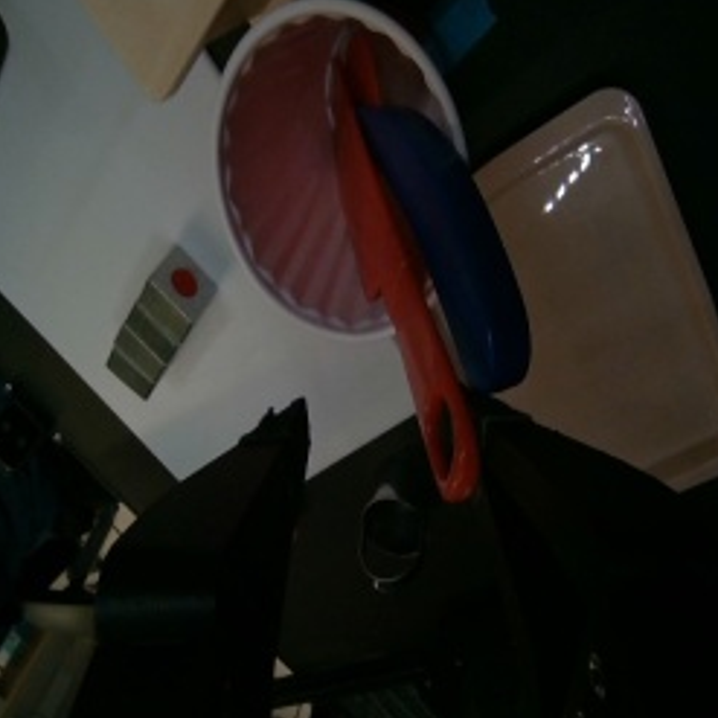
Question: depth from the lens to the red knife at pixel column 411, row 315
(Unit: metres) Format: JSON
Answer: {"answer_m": 0.151}

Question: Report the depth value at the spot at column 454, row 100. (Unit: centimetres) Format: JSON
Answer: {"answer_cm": 25.1}

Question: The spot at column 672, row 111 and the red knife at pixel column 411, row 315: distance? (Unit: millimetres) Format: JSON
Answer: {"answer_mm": 182}

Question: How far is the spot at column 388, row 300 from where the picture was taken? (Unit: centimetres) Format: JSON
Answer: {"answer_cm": 17.3}

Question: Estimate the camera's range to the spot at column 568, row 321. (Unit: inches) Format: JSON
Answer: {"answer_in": 11.4}

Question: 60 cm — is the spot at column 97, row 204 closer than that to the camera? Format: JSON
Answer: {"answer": true}

